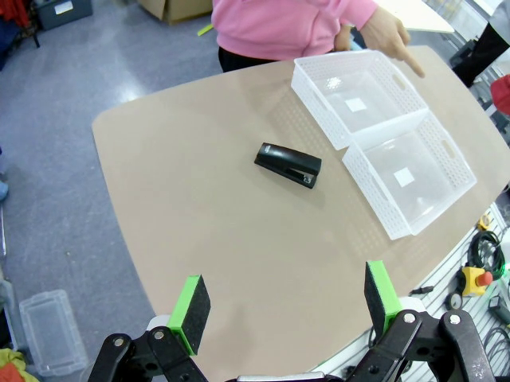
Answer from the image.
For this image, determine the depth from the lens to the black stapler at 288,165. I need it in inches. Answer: 19.7 in
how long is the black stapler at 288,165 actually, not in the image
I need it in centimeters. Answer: 11.2 cm
